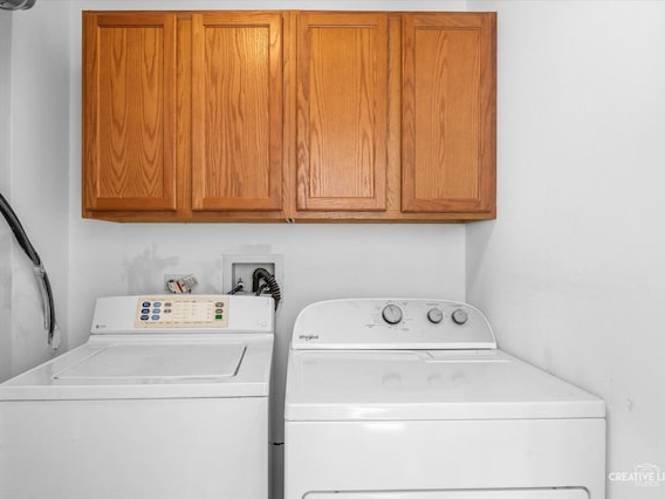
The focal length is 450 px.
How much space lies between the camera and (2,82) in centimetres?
157

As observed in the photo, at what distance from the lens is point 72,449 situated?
1151mm

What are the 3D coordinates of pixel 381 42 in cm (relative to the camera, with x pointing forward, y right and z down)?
(173, 19, -79)

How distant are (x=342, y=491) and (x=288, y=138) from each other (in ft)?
3.94

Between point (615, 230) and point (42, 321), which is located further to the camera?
point (42, 321)

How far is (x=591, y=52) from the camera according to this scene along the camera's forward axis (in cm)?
120

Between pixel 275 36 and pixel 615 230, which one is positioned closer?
pixel 615 230

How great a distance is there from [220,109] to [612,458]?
5.38 ft

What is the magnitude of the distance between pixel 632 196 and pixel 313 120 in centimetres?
108

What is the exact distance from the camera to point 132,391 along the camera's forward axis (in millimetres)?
1173

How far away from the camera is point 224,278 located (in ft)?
6.81

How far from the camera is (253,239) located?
2094 millimetres

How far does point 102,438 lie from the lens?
1.16 meters

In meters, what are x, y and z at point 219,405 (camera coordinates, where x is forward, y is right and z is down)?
(1.19, -0.30, 0.42)

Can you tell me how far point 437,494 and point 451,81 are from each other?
1417 millimetres

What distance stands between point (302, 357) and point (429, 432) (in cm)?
60

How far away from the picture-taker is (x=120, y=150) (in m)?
1.68

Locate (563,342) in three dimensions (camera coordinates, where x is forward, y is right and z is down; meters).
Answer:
(1.33, 0.68, 0.27)

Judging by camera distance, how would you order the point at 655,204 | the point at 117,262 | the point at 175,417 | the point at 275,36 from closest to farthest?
1. the point at 655,204
2. the point at 175,417
3. the point at 275,36
4. the point at 117,262

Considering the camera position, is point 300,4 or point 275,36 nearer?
point 275,36

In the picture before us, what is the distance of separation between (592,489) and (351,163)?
4.06 feet

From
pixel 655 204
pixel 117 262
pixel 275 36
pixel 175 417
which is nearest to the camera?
pixel 655 204

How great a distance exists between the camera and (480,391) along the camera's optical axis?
47.1 inches
